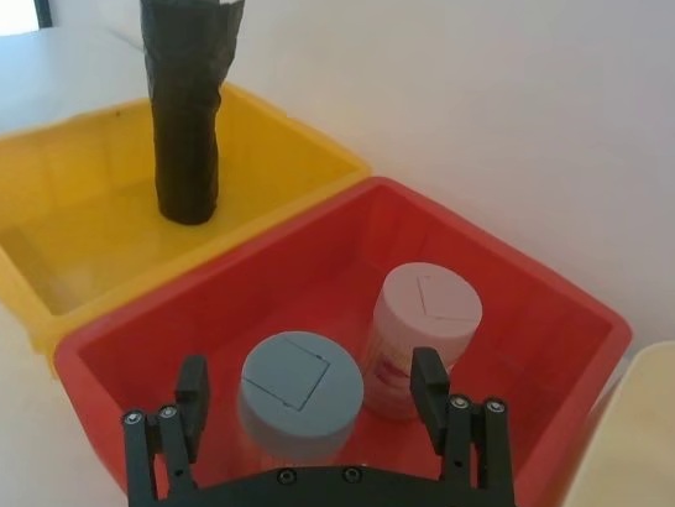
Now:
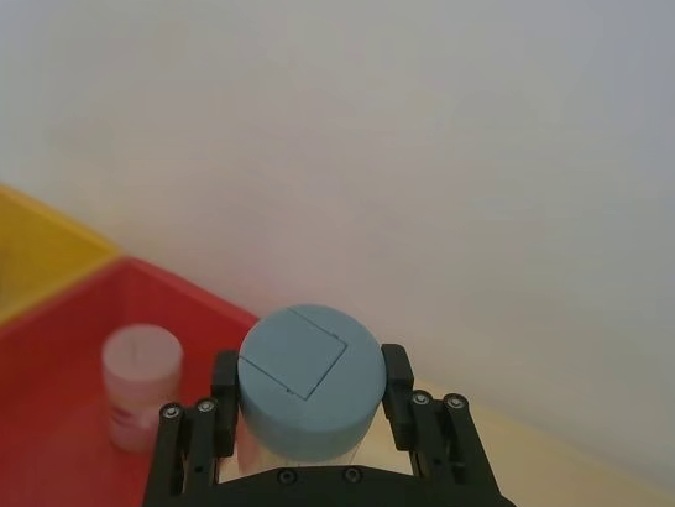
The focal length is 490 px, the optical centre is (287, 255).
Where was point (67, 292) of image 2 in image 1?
[317, 209]
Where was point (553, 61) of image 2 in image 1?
out of view
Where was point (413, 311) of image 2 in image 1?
out of view
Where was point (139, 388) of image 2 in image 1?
[428, 344]
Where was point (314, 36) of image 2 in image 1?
out of view
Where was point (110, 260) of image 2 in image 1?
[360, 177]
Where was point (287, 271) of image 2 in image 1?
[580, 217]
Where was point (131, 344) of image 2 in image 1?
[414, 284]
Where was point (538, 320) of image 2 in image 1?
out of view
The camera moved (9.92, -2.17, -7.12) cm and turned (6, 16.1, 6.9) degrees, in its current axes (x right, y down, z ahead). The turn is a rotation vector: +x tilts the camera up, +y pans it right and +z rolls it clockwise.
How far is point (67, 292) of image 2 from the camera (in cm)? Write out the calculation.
In image 1: (317, 209)
Lens distortion: small
Corrected for the turn = (317, 209) rotated by (-6, -16.1, -6.9) degrees = (175, 265)
Disparity in x = 175 − 67 = 108 px
Pixels from centre = 175 − 287 = -112 px
Depth = (focal length × move right − pixels from centre × move ahead) ÷ disparity = (490 × 9.92 − (-112) × (-7.12)) ÷ 108 = (4860.8 − 797.44) ÷ 108 = 4063.36 ÷ 108 = 37.6 cm
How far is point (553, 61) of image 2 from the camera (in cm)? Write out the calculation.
In image 1: out of view, so can't triangulate
Depth by eye ≈ 29.8 cm
